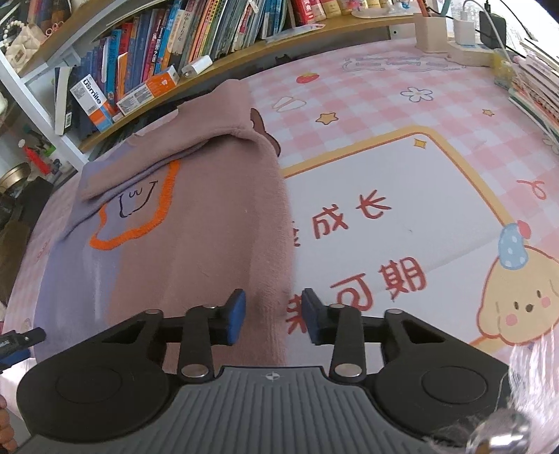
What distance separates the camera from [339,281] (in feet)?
0.54

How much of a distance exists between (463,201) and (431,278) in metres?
0.07

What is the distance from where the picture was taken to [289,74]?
38.4cm

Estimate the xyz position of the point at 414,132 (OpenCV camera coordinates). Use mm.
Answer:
(143, -100, 217)

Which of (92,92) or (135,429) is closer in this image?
(135,429)

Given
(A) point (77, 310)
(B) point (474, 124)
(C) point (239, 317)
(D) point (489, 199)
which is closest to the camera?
(C) point (239, 317)

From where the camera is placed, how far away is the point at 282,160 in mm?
253

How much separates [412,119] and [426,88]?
84 millimetres

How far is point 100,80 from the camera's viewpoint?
43.9 centimetres

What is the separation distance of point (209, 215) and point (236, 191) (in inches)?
1.28

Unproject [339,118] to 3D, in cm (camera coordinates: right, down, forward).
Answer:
(7.6, -12.7, 26.5)

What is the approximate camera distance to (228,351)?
0.14 m

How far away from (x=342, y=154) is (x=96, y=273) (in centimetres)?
29.1

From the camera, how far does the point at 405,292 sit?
0.14 meters

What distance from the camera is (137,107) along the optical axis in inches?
18.69

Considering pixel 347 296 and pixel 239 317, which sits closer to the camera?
pixel 239 317

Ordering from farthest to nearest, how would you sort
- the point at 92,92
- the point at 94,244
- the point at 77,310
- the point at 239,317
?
the point at 92,92, the point at 94,244, the point at 77,310, the point at 239,317

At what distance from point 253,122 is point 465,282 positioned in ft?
0.97

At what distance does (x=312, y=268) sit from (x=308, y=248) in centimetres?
1.7

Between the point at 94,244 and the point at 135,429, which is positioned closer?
the point at 135,429

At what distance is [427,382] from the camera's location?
4.6 cm

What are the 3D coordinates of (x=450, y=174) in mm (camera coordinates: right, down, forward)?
(151, -49, 177)

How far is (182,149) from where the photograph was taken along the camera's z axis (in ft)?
1.00
